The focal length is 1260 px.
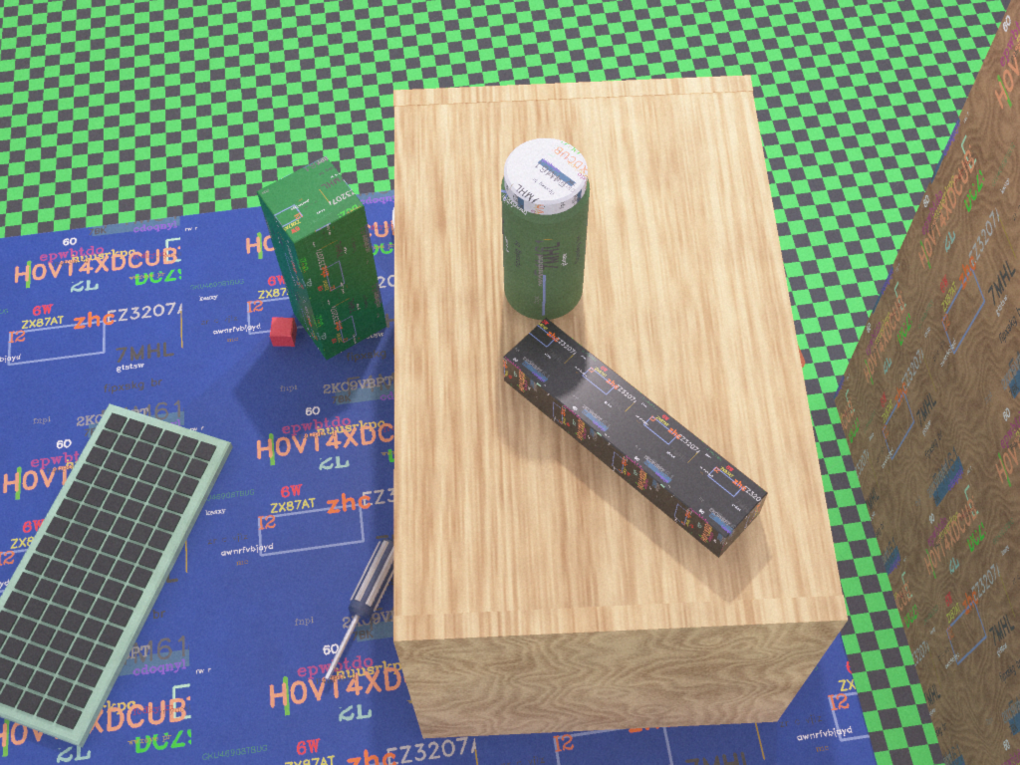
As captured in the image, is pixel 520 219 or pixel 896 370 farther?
pixel 896 370

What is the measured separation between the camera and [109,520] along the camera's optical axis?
3.821 feet

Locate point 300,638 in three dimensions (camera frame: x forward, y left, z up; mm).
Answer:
(1126, 187, -228)

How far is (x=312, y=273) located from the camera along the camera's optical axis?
3.725ft

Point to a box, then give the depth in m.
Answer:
(634, 436), 0.872 m

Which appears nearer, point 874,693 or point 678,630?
point 678,630

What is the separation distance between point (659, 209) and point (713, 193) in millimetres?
47

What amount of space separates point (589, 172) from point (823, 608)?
39.7 centimetres

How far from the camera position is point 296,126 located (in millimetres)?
2276

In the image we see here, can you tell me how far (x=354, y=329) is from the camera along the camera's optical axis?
1.248 meters

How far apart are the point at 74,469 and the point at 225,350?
187 mm

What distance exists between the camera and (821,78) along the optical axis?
231.5 cm

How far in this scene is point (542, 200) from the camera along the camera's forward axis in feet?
2.731

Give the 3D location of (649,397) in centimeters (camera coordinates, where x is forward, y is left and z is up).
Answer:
(92.8, -10.3, -1.1)

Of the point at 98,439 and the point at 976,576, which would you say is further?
the point at 976,576

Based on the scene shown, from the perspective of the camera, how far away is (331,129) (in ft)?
7.449

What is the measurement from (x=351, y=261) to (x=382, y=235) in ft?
0.608

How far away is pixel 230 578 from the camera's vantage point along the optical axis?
45.43 inches

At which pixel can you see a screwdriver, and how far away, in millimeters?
[369,592], 1122 millimeters
